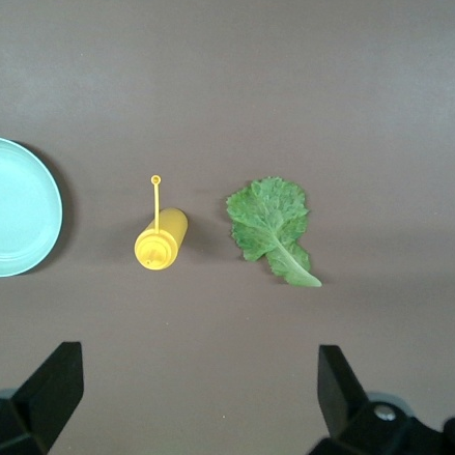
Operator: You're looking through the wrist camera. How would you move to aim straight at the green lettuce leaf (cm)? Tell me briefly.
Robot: 6.6 cm right and 0.8 cm up should do it.
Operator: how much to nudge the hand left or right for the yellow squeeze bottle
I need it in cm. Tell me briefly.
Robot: I'd say 6.4 cm left.
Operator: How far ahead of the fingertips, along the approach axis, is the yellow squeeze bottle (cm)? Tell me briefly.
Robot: I'd say 26.6 cm.
